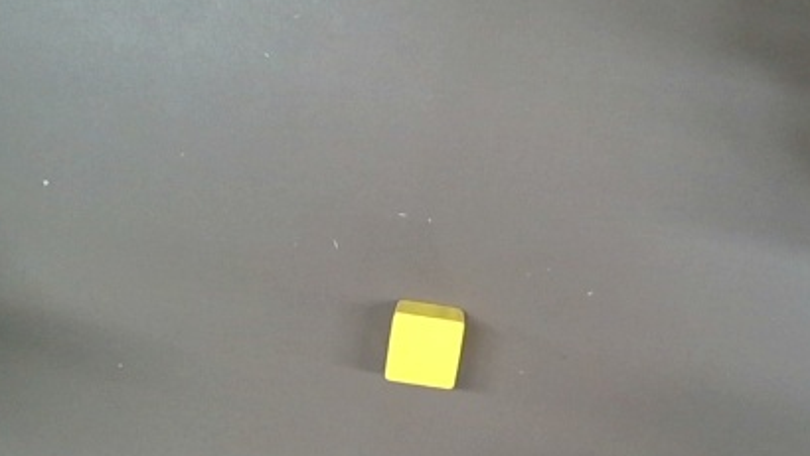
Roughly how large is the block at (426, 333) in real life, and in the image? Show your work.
Physical size: about 5.9 cm
Opposite edges: (420, 385), (431, 303)
Size in pixels = sqrt((431 - 420)^2 + (385 - 303)^2) = 83 px
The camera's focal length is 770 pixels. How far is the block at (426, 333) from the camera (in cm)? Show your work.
Depth = focal length * physical size / size in pixels = 770 * 5.9 / 83 = 54.7 cm
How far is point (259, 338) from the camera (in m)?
0.581
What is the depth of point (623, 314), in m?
0.573
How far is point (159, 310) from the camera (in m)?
0.578
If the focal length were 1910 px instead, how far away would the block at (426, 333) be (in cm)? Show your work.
Depth = focal length * physical size / size in pixels = 1910 * 5.9 / 83 = 135.8 cm
